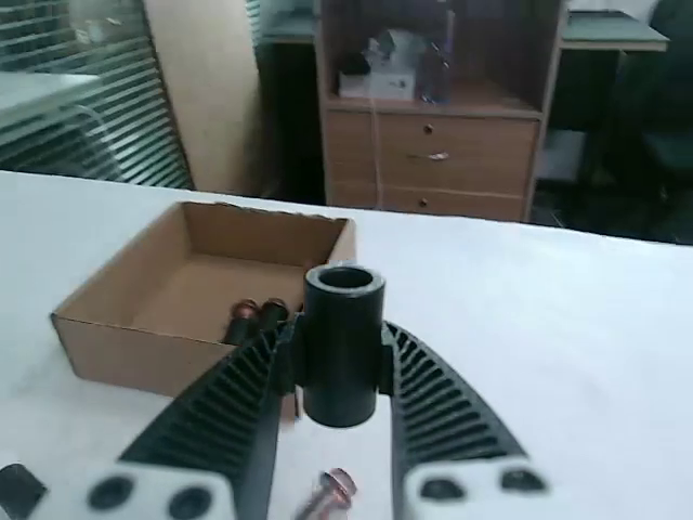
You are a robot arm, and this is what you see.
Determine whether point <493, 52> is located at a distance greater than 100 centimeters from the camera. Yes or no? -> Yes.
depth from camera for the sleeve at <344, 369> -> ~12.7 centimeters.
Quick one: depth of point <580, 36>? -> ~163.5 centimeters.
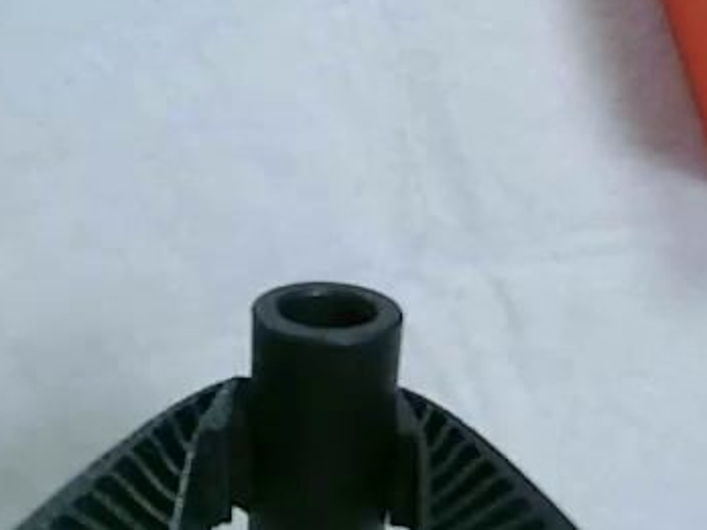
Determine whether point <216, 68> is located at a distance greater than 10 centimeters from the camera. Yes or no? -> Yes.
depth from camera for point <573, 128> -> ~23.3 centimeters.
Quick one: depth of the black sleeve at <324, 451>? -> ~12.5 centimeters.
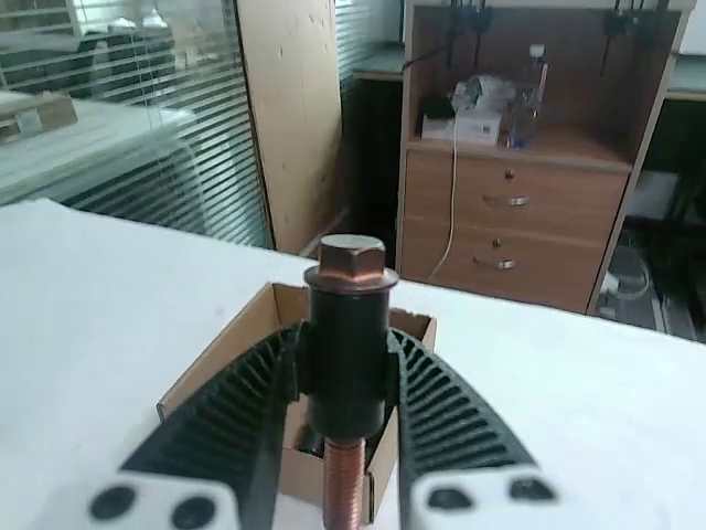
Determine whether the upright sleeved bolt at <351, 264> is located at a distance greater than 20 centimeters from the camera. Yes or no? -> No.
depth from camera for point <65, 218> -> ~66.3 centimeters.
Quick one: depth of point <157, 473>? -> ~8.2 centimeters.
